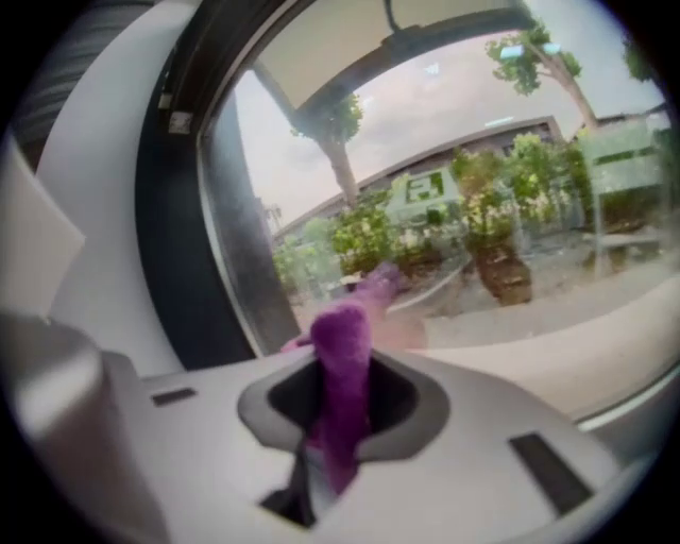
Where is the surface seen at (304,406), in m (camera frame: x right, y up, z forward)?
(-0.022, -0.075, 0.070)

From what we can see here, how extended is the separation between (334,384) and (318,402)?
21mm

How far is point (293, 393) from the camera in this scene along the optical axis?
6.3cm

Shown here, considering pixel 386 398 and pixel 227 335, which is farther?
pixel 227 335

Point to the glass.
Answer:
(479,191)

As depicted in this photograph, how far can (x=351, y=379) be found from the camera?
3.14 inches

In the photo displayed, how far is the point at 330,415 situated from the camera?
76 millimetres

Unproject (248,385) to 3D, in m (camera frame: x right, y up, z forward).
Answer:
(-0.037, -0.045, 0.049)

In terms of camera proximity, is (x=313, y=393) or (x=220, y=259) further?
(x=220, y=259)

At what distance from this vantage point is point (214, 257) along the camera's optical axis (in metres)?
0.234

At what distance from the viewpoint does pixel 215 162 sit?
226 millimetres

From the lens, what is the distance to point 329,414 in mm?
77

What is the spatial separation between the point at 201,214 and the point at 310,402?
1.061 feet

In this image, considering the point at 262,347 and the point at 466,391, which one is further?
the point at 262,347

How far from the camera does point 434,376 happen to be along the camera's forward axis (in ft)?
0.193

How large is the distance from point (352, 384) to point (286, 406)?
0.124 ft

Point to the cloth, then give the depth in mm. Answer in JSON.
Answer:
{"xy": [345, 329], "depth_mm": 86}

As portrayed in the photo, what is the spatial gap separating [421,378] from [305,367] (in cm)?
5.6

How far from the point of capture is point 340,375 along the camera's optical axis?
3.15 inches
